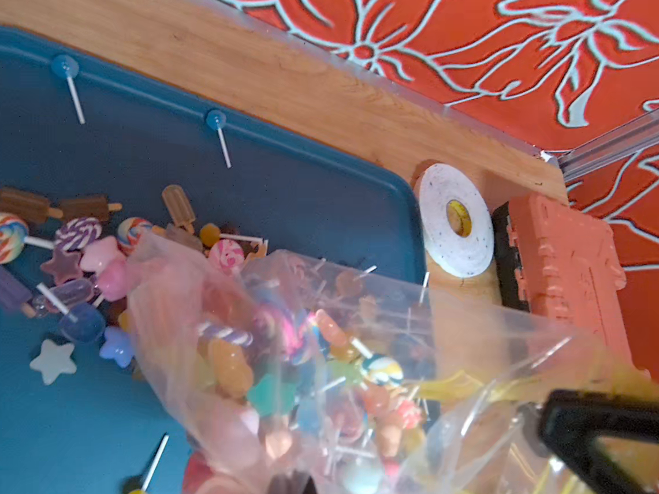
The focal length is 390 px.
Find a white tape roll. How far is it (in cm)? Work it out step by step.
Location: (461, 255)
Opposite edges: (447, 165), (465, 277)
Apparent size = √((465 - 447)² + (277 - 165)²) = 113 px
Physical size ≈ 12.2 cm
Depth = focal length · physical size / apparent size = 390 · 12.2 / 113 = 42.1 cm
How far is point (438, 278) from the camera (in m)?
0.404
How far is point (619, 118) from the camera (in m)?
0.578
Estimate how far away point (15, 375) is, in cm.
20.6
